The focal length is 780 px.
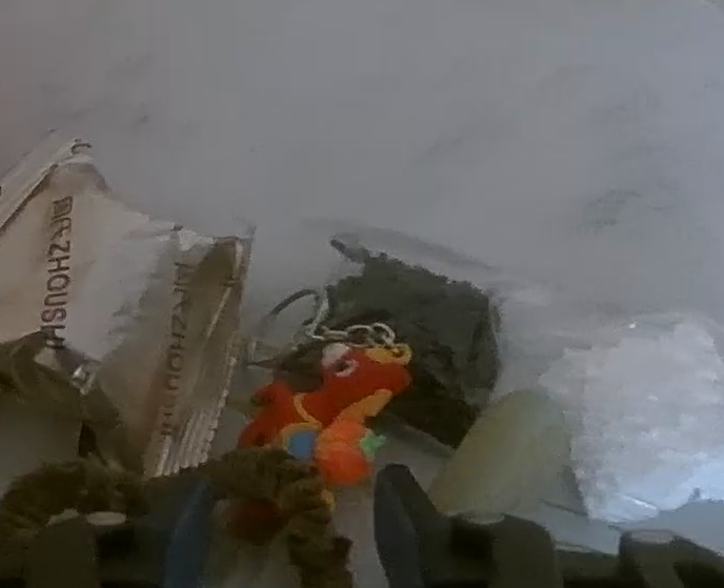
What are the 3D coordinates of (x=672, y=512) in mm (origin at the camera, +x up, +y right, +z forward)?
(-55, 80, 185)

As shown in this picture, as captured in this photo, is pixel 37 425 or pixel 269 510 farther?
pixel 37 425

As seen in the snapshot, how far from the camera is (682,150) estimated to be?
285 mm

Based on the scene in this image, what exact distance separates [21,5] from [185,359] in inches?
12.37

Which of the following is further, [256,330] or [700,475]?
[256,330]

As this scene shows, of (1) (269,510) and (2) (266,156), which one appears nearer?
(1) (269,510)

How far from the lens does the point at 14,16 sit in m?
0.394

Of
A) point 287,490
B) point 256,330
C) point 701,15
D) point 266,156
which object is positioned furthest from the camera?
point 701,15

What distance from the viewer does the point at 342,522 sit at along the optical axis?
0.187 meters

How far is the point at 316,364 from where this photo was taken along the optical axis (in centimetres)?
20.1

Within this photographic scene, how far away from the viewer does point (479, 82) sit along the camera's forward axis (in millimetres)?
317

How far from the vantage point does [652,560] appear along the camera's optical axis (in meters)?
0.086

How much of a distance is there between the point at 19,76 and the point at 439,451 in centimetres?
28.0

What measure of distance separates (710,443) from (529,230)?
0.333 feet

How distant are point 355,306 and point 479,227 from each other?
0.214 feet

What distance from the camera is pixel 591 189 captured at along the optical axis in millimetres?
270

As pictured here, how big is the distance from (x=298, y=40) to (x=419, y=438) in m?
0.220

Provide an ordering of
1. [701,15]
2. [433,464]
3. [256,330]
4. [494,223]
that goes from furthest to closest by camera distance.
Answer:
[701,15], [494,223], [256,330], [433,464]

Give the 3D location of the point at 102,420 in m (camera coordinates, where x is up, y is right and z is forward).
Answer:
(-0.031, -0.063, 0.183)

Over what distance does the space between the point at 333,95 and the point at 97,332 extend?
16.8cm

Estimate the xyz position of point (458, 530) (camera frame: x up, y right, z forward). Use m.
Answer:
(-0.031, 0.013, 0.101)

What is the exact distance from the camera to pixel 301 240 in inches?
10.13

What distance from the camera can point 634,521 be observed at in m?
0.183
